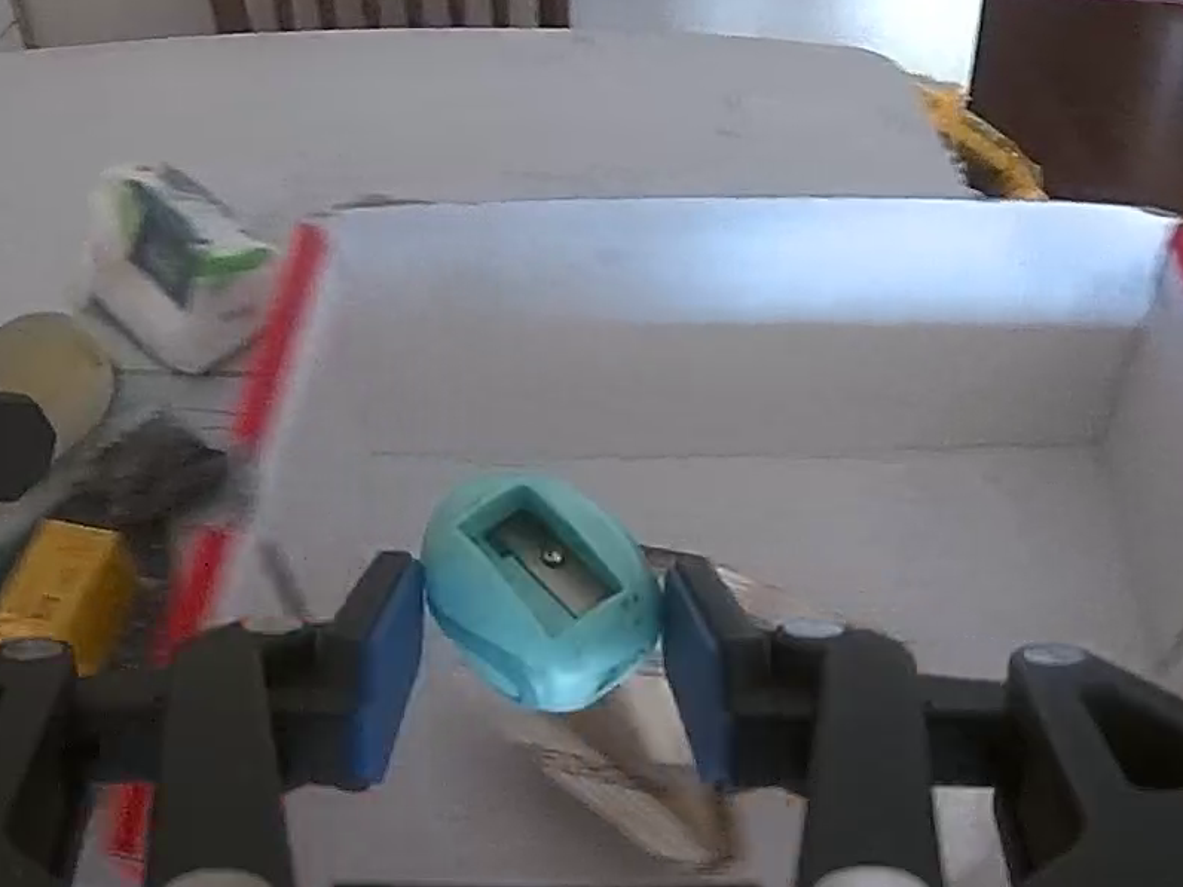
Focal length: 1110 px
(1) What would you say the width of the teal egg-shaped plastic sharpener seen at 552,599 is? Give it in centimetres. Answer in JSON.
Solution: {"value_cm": 3.4}
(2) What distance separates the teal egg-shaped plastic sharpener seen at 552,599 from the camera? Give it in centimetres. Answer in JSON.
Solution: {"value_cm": 14.1}
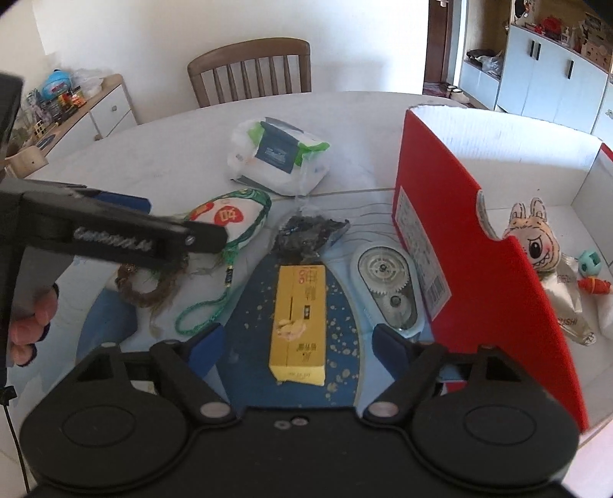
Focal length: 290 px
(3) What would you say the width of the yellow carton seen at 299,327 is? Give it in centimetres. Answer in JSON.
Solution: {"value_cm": 3.1}
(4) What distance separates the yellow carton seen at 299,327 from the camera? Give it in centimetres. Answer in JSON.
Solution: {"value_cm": 16.3}
